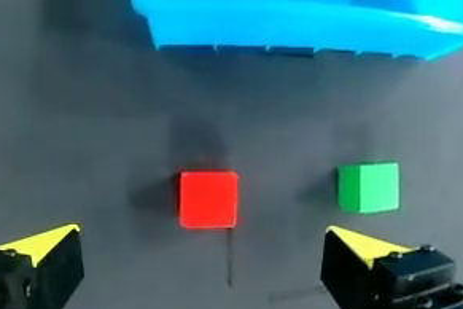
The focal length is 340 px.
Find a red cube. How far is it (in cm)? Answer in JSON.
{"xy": [209, 193], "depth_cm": 17.1}
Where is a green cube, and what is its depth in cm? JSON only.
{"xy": [368, 185], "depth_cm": 17.7}
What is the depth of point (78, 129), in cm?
20.4
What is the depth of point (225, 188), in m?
0.172
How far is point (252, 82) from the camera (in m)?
0.213
